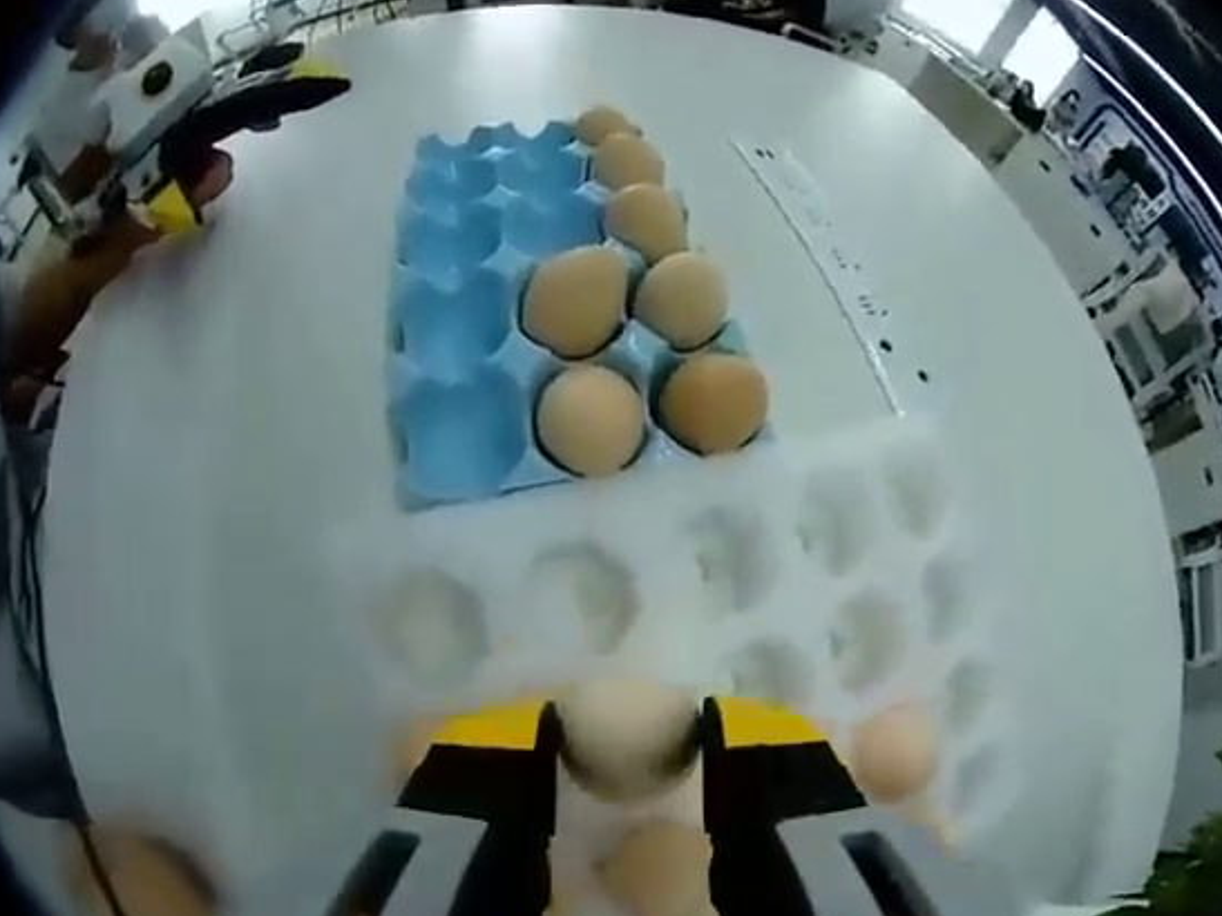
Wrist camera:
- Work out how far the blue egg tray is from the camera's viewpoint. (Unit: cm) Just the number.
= 19.2
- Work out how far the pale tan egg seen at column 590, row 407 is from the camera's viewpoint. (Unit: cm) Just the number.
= 16.2
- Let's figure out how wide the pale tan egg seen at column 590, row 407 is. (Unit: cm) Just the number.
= 3.8
